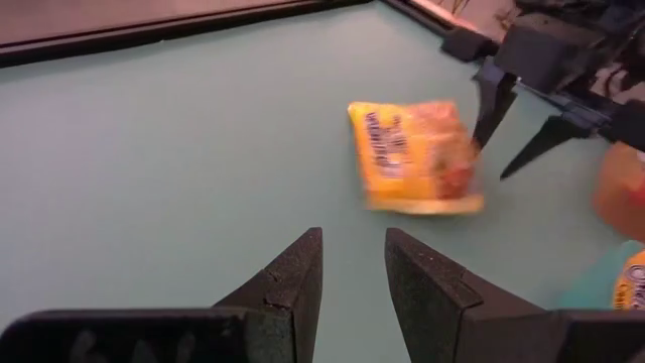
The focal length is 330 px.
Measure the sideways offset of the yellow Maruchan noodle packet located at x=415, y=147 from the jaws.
0.070 m to the right, roughly.

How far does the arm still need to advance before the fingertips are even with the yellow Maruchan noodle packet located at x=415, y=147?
Estimated 0.191 m.

